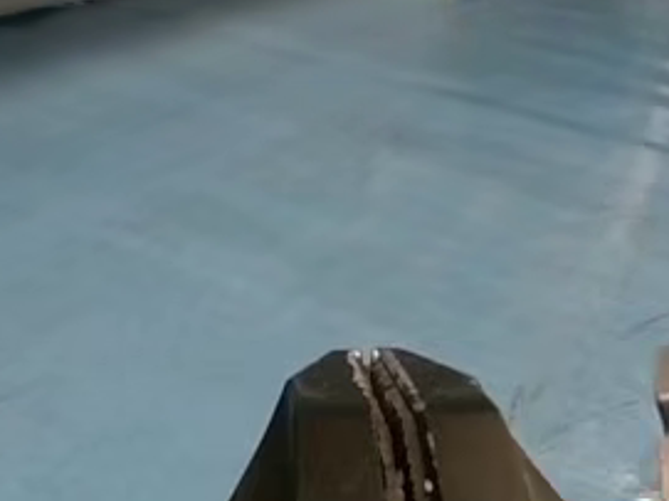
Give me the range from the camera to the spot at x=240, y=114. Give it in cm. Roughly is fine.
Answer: 49
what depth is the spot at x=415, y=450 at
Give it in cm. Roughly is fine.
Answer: 8
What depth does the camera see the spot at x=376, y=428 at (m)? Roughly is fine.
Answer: 0.08
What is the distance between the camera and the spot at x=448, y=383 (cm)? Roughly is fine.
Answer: 9
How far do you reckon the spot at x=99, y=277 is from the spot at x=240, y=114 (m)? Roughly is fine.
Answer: 0.19
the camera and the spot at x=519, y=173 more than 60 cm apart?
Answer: No.
